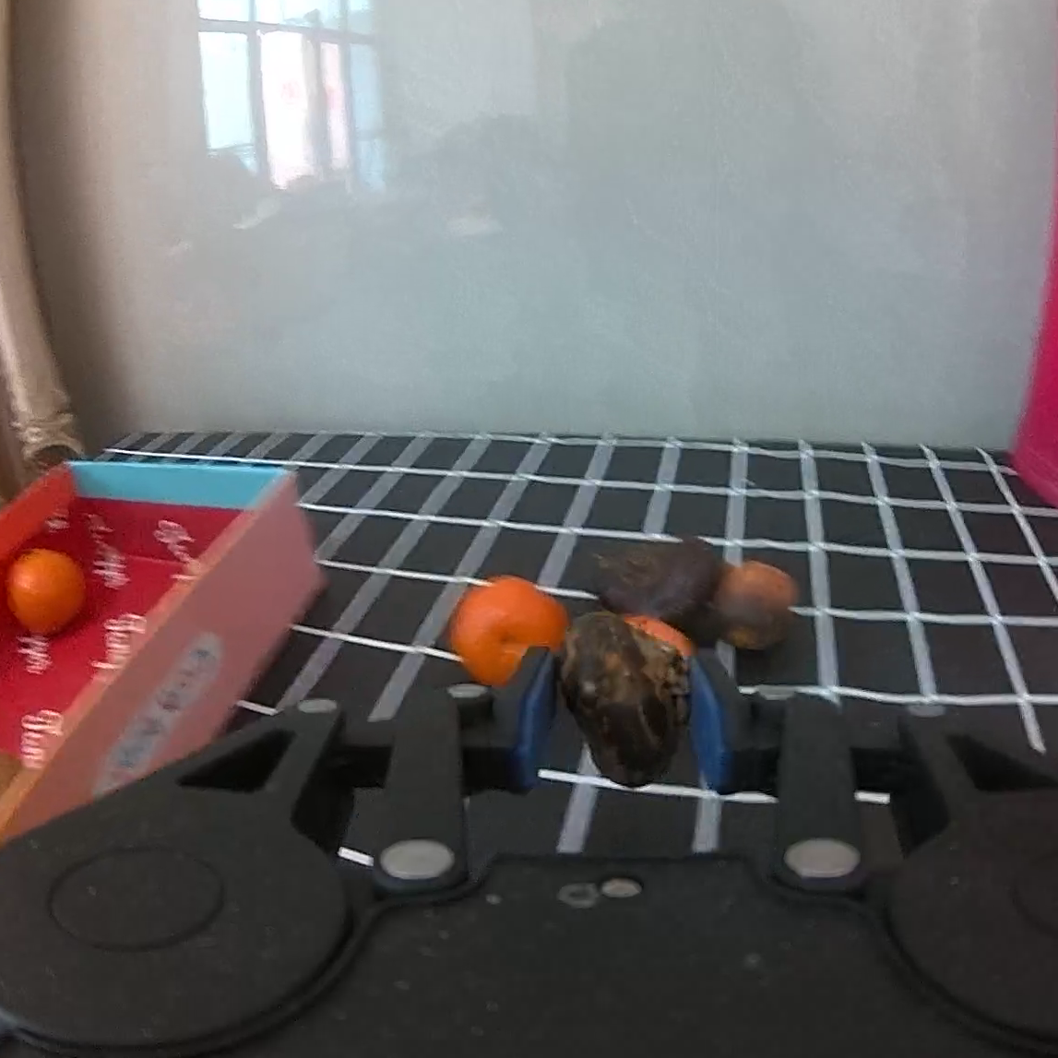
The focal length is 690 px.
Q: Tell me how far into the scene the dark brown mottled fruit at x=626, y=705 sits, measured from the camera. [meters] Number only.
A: 0.117
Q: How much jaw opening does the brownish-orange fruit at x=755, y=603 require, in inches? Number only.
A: 1.2
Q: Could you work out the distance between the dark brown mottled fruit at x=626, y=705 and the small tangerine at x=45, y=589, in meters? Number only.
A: 0.294
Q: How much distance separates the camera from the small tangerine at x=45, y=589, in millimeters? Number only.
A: 233
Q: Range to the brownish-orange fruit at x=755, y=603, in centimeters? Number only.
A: 24.0
